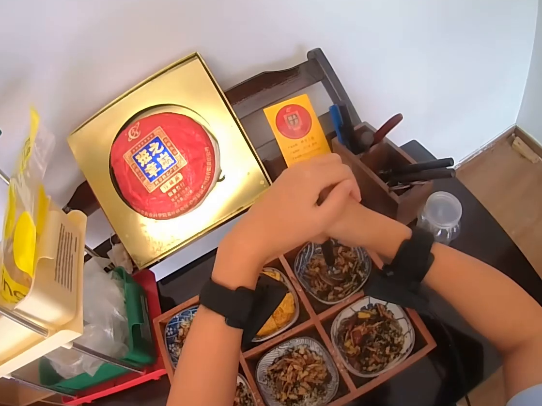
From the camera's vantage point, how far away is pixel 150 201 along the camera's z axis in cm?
47.1

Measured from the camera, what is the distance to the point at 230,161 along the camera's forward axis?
1.619ft

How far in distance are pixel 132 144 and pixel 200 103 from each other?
0.132 metres

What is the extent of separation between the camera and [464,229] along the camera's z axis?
125.0 centimetres

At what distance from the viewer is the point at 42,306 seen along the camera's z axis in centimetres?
23.9

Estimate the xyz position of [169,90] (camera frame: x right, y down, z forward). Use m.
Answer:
(-0.171, -0.197, 0.467)

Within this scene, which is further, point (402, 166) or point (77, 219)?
point (402, 166)

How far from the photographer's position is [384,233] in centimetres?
26.6

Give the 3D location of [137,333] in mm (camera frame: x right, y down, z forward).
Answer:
(-206, 198, 396)

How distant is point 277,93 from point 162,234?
0.330 m

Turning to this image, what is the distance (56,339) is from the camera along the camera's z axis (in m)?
0.242

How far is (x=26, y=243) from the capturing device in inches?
8.41

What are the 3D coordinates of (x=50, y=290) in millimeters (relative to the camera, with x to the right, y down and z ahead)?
(-240, 88, 249)

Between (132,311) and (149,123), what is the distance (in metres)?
0.301

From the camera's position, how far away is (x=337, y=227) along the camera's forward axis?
25.1 centimetres

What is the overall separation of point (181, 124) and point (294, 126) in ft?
0.656

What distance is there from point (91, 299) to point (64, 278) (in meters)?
0.132

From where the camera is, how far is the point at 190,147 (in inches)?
18.54

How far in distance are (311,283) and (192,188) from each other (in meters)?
0.243
